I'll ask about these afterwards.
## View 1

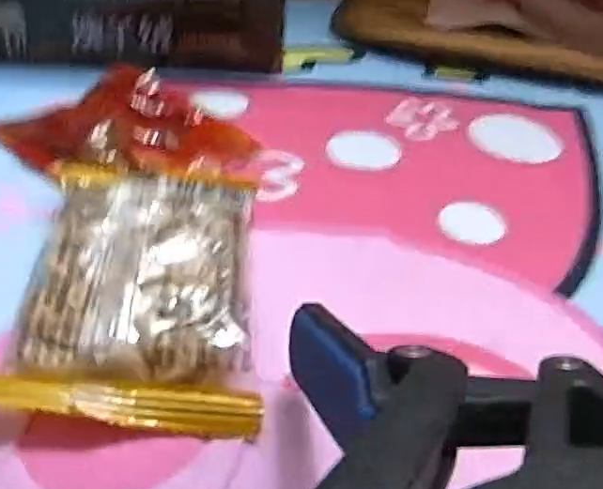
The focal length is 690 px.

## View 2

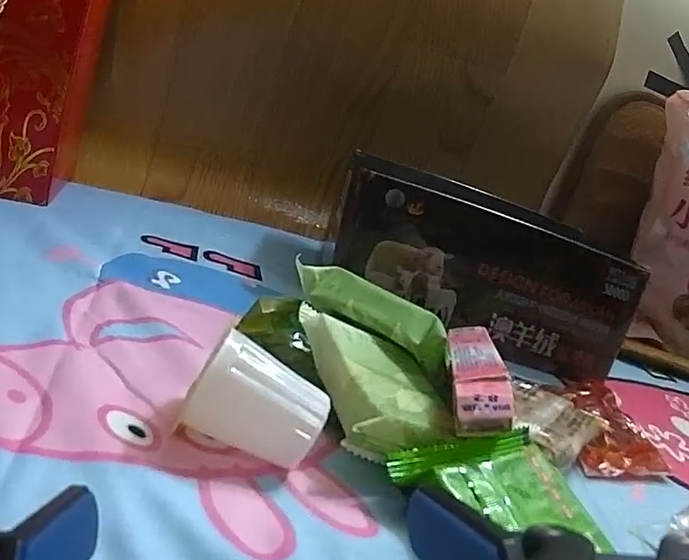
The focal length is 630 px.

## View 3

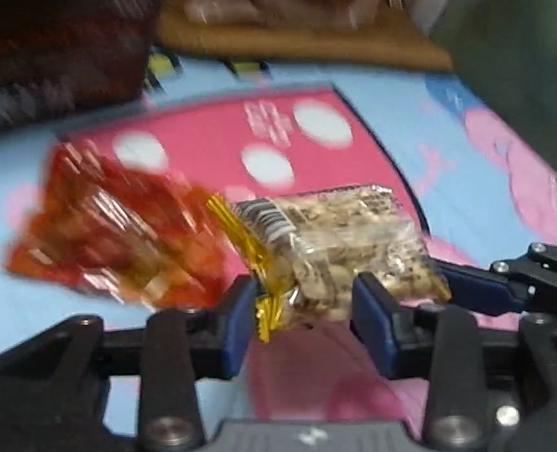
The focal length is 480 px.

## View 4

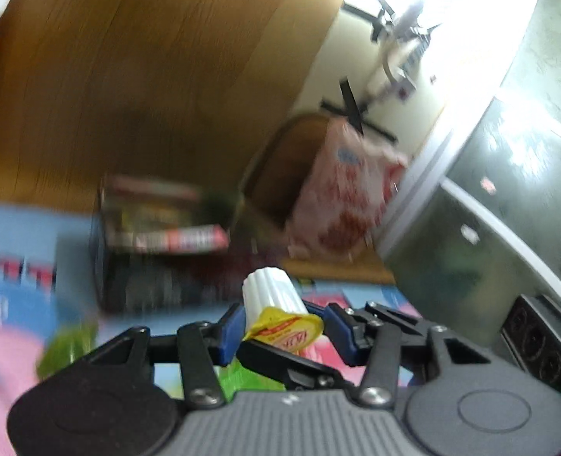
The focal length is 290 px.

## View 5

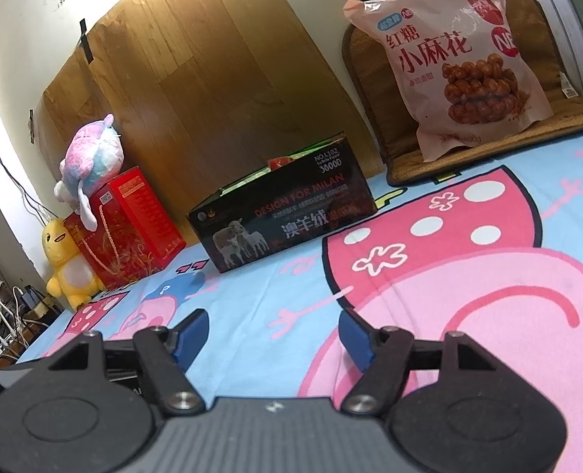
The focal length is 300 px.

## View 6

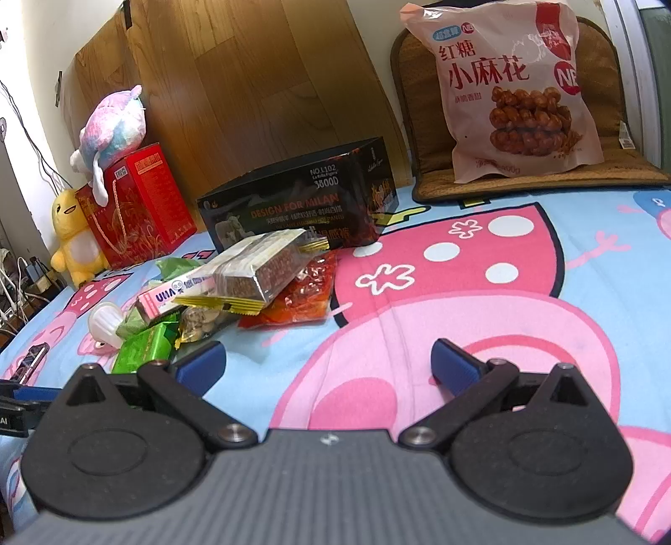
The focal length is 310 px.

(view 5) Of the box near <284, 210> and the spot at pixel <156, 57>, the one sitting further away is the spot at pixel <156, 57>.
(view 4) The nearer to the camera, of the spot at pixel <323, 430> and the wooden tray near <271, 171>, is the spot at pixel <323, 430>.
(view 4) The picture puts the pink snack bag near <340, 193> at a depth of 441 millimeters.
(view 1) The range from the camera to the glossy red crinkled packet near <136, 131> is 234 millimeters.
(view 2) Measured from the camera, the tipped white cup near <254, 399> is 199 millimeters away.
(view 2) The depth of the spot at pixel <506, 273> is 372 millimeters.
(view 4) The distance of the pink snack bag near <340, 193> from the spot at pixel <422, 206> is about 308 millimeters.
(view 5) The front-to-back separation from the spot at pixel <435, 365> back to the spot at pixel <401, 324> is 61 millimeters.
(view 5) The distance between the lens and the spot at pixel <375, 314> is 163 millimeters.
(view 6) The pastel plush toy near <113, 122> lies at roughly 372 millimeters from the camera.
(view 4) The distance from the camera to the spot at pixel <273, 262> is 323 millimeters.
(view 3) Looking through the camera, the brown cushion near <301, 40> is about 367 millimeters away.
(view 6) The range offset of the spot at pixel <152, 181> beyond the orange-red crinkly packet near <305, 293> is 237 millimeters.
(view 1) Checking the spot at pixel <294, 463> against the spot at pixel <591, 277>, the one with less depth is the spot at pixel <294, 463>.
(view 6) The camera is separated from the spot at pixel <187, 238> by 518 millimeters.
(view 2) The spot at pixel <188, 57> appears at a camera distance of 478 millimeters.
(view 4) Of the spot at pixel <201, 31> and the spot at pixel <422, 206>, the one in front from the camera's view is the spot at pixel <201, 31>.
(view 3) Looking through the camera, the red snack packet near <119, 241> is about 185 millimeters away.
